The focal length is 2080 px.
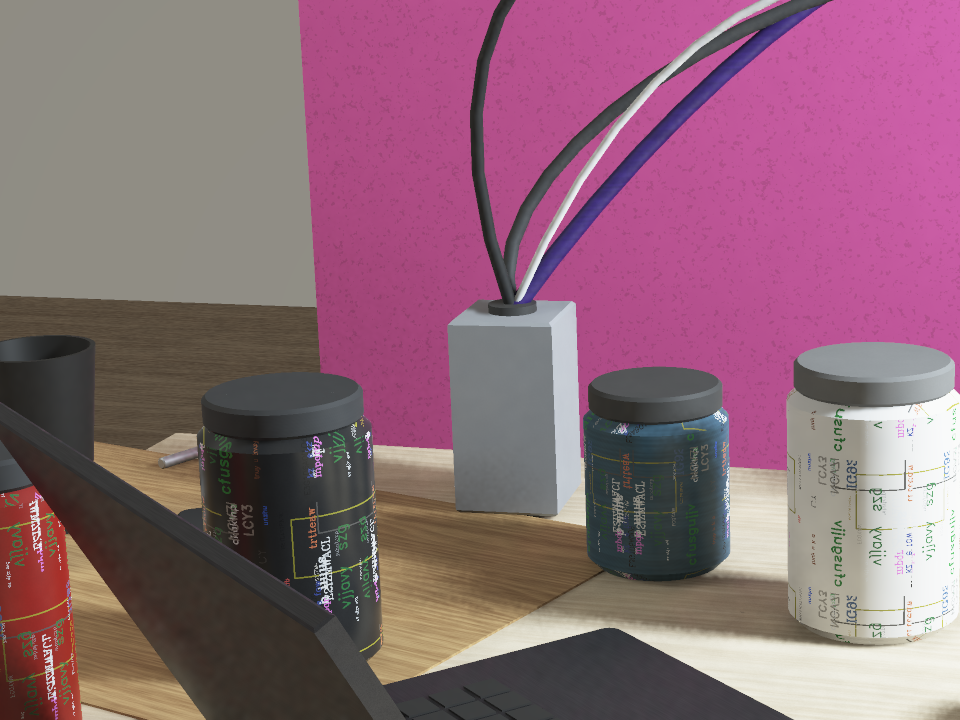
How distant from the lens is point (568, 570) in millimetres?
1165

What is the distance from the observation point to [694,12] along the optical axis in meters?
1.570

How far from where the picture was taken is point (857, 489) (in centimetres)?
101.9

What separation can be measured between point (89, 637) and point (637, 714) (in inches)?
12.48

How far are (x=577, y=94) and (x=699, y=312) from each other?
19.5 cm

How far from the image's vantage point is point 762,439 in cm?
163.1

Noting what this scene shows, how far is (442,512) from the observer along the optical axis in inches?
50.34

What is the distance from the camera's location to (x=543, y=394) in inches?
48.94

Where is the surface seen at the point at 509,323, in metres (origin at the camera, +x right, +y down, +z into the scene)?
(0.018, -0.022, 1.240)

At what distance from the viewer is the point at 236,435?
3.256ft

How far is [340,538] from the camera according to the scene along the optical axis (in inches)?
39.60

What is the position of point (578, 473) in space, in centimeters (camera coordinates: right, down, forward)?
(6.2, 7.2, 131.2)

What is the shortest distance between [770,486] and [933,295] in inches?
12.68

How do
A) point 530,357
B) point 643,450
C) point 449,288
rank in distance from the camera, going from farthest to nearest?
1. point 449,288
2. point 530,357
3. point 643,450

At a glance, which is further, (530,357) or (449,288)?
(449,288)

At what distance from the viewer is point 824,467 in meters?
1.026

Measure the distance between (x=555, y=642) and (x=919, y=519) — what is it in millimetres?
189

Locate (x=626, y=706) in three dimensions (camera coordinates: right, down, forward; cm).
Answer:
(6.7, 15.8, 94.9)

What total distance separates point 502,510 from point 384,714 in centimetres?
65.9

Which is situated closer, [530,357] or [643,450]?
[643,450]

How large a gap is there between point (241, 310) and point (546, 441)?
16.521 feet

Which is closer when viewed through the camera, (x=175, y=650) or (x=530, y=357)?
(x=175, y=650)

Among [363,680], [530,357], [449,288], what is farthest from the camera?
[449,288]
